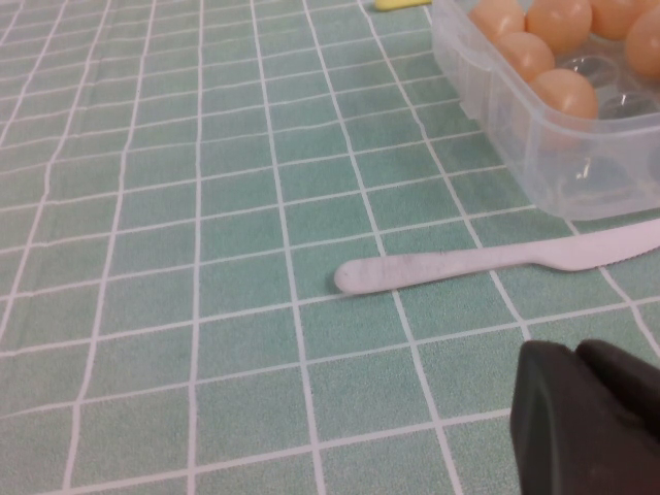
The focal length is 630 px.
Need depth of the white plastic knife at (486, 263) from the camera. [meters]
Roughly 0.305 meters
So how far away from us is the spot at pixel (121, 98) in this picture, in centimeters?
Roughly 49.6 centimeters
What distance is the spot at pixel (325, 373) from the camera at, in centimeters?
Roughly 27.0 centimeters
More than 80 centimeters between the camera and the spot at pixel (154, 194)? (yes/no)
No
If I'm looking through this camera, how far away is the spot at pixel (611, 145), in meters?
Roughly 0.285 meters
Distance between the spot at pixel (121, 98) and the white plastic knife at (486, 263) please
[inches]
Roughly 13.1 inches
